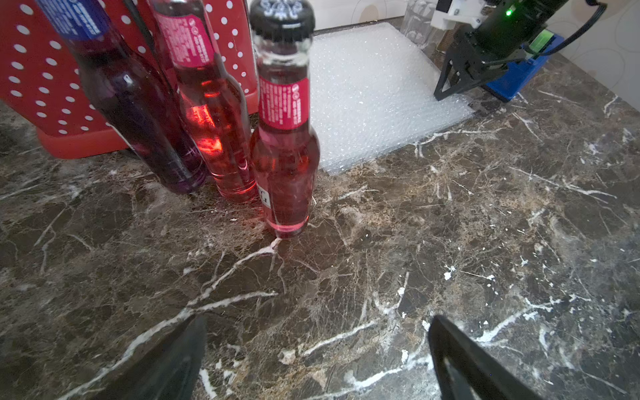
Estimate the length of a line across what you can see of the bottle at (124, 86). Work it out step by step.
Real size ~ 5.0 cm
Endpoints: (98, 109), (150, 65)
Apparent size = sqrt((150 - 98)**2 + (109 - 65)**2) = 68 px
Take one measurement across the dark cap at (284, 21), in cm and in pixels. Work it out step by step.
Real size ~ 2.7 cm
Endpoints: (250, 21), (314, 21)
Apparent size = 314 - 250 = 64 px
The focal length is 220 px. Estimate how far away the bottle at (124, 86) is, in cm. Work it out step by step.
Distance = focal length * real size / apparent size = 220 * 5.0 / 68 = 16.2 cm
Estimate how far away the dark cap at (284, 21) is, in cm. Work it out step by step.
Distance = focal length * real size / apparent size = 220 * 2.7 / 64 = 9.3 cm
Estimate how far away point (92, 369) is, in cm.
19.9
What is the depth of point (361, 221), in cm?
29.0
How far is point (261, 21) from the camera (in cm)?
8.9
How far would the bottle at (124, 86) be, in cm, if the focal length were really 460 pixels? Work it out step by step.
Distance = focal length * real size / apparent size = 460 * 5.0 / 68 = 33.8 cm
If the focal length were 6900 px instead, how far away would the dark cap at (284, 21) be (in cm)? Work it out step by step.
Distance = focal length * real size / apparent size = 6900 * 2.7 / 64 = 291.1 cm
